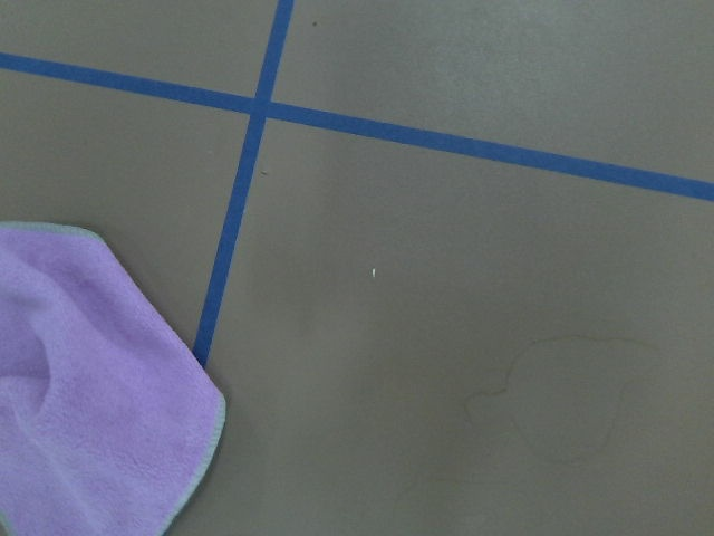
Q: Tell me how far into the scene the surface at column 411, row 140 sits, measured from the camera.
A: 30.1 cm.
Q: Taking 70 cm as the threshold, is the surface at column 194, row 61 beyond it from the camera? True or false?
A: False.
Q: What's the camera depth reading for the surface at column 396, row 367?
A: 29.1 cm.
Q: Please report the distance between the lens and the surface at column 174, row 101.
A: 31.6 cm.
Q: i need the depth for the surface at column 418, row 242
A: 29.6 cm.
